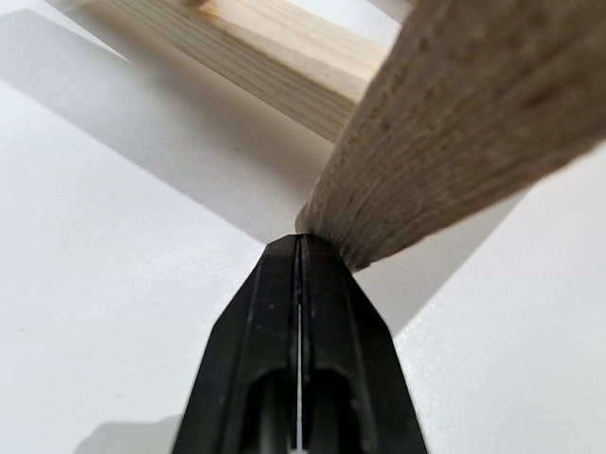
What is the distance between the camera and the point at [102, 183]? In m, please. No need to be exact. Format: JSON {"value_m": 0.14}
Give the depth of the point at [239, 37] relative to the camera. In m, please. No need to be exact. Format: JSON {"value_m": 0.13}
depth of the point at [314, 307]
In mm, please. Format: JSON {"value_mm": 61}
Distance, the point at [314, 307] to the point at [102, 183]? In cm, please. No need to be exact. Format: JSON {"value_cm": 13}
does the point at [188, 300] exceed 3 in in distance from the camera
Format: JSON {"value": true}
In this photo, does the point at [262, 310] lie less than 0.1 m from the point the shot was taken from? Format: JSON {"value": true}
